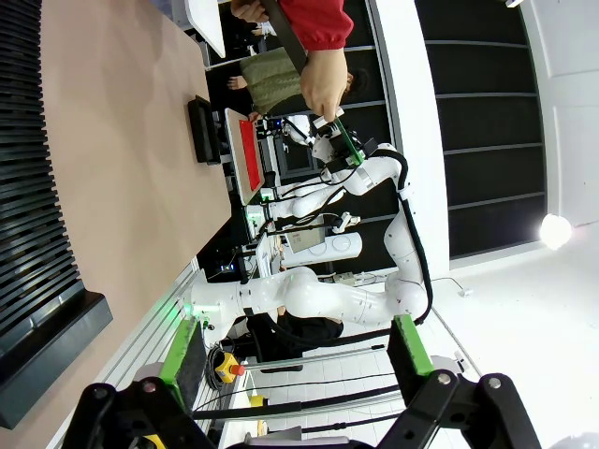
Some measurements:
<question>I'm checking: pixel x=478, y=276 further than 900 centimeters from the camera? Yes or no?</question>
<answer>No</answer>
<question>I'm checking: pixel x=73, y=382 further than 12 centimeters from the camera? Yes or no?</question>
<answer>Yes</answer>
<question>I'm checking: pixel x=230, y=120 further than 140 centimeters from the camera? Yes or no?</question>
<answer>Yes</answer>
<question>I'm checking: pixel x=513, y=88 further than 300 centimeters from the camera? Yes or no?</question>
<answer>Yes</answer>
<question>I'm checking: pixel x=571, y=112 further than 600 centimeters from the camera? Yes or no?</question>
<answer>No</answer>
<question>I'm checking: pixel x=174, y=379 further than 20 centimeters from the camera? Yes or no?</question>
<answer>No</answer>
